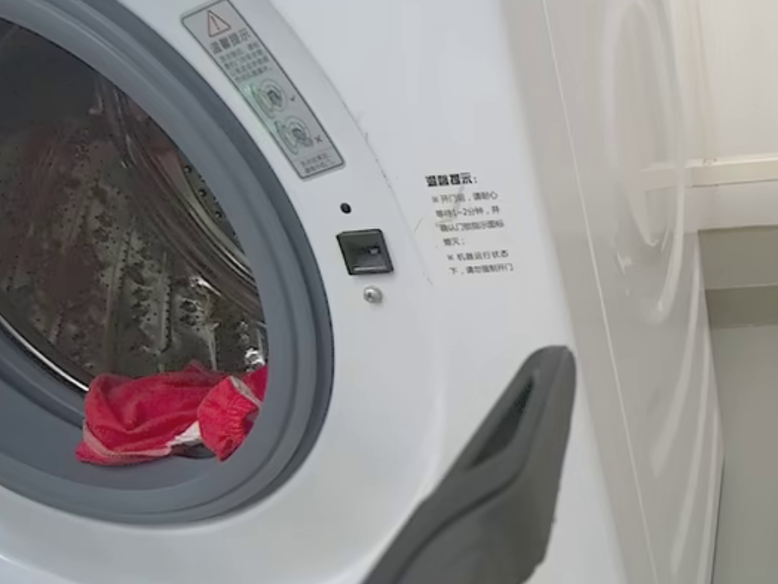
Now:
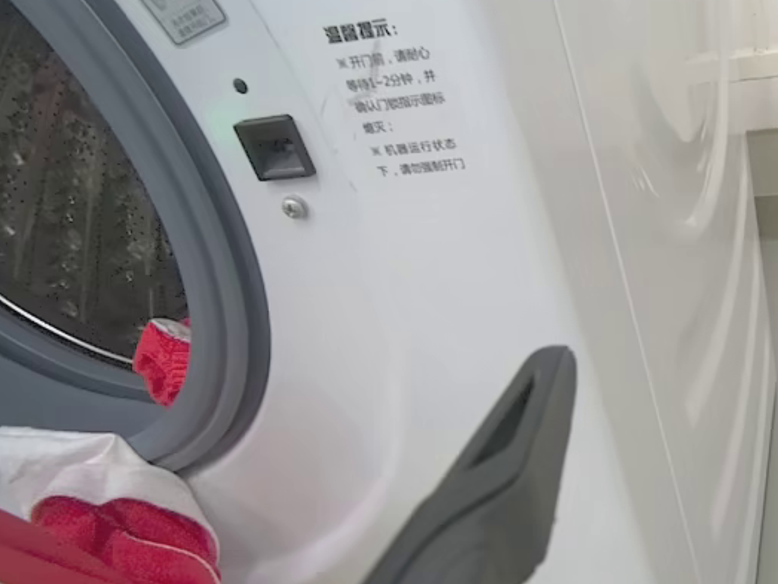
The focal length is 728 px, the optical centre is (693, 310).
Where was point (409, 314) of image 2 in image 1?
[456, 374]
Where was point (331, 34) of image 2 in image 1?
[430, 181]
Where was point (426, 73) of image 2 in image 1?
[493, 207]
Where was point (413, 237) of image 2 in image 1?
[468, 317]
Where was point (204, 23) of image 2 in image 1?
[325, 164]
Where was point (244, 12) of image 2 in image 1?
[362, 160]
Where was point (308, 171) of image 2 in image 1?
[388, 269]
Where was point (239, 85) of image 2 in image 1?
[345, 207]
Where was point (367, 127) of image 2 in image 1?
[446, 241]
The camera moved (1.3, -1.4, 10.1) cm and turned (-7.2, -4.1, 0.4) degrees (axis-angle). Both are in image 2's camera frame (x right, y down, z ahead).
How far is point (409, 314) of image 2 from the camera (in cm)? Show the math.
Match in image 1: (456, 374)
Lens distortion: small
Corrected for the turn = (456, 374) rotated by (7.2, 4.1, -0.4) degrees = (513, 283)
Shift in x = 513 - 409 = 104 px
Pixels from centre = 513 - 693 = -180 px
Depth = (focal length * move right - pixels from centre * move ahead) / shift = (728 * 1.3 - (-180) * 10.1) / 104 = (946.4 - (-1818)) / 104 = 2764.4 / 104 = 26.6 cm
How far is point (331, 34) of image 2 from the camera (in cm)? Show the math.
Match in image 1: (430, 181)
Lens distortion: small
Corrected for the turn = (430, 181) rotated by (7.2, 4.1, -0.4) degrees = (479, 90)
Shift in x = 479 - 331 = 148 px
Pixels from centre = 479 - 693 = -214 px
Depth = (focal length * move right - pixels from centre * move ahead) / shift = (728 * 1.3 - (-214) * 10.1) / 148 = (946.4 - (-2161.4)) / 148 = 3107.8 / 148 = 21.0 cm
